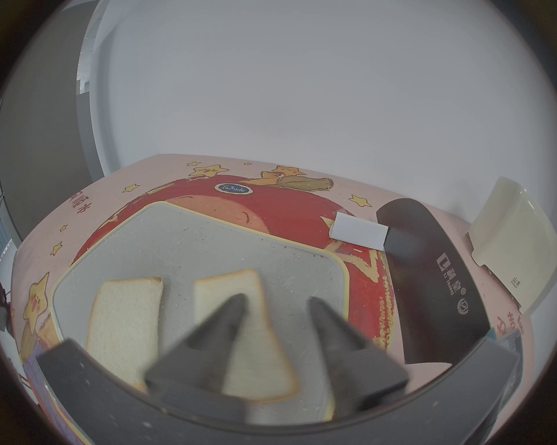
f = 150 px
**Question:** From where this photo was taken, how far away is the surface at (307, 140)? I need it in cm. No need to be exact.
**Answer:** 31 centimeters

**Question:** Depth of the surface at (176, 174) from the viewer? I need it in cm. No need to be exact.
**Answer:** 28 centimeters

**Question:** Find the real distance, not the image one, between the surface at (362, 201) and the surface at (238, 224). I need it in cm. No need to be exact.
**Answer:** 21 centimeters

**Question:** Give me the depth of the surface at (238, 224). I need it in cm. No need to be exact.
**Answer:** 16 centimeters

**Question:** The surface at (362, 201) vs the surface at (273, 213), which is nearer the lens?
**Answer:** the surface at (273, 213)

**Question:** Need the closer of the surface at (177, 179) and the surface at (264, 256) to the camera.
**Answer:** the surface at (264, 256)

